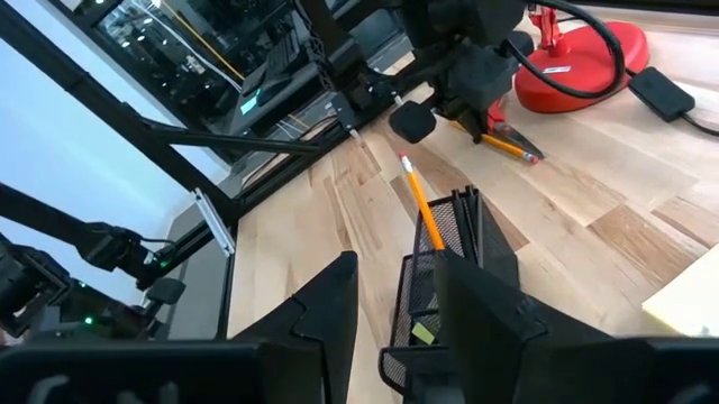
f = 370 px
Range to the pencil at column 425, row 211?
31 centimetres.
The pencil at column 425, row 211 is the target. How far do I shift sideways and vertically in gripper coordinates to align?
4 centimetres right / 6 centimetres down.
